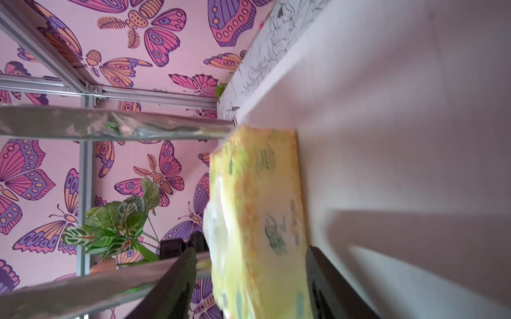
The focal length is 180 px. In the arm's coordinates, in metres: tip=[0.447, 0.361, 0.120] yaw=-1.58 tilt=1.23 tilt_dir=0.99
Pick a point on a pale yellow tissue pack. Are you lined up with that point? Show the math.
Pale yellow tissue pack: at (254, 225)
Where the gripper would land if lowered vertically: (270, 255)
Offset right in the picture ≈ -0.006 m
Offset up in the picture ≈ 0.014 m
Picture right, in the arm's axes = (cos(yaw), sin(yaw)) = (cos(-1.58), sin(-1.58)) = (-0.009, -1.000)
Picture up, in the arm's axes = (-sin(yaw), cos(yaw)) = (1.000, -0.009)
Move = offset right × picture right + offset up × picture up = -0.006 × (-0.009, -1.000) + 0.014 × (1.000, -0.009) = (0.014, 0.006) m
New position = tip + move = (0.447, 0.361) + (0.014, 0.006) = (0.461, 0.367) m
Distance to move = √(0.014² + 0.006²) = 0.015 m
Lined up (within 0.02 m)? 0.015 < 0.02, so yes
